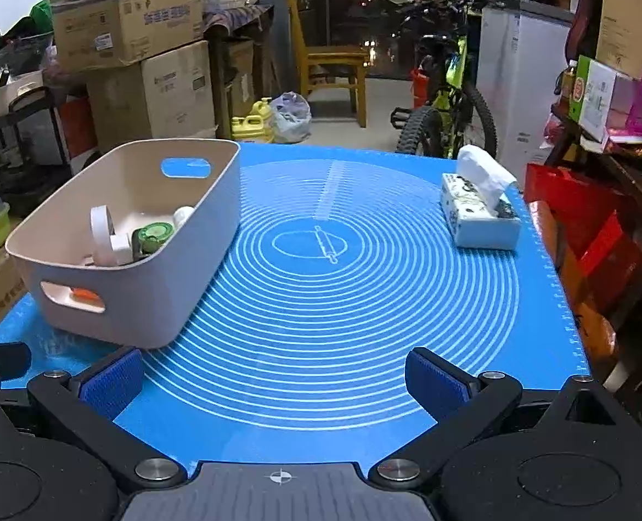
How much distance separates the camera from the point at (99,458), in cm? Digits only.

5.6

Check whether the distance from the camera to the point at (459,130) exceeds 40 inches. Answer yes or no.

yes

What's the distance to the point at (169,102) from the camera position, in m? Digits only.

1.159

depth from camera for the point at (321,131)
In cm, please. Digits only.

218.7

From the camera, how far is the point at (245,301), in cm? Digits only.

45.1

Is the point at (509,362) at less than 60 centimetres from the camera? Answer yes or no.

yes

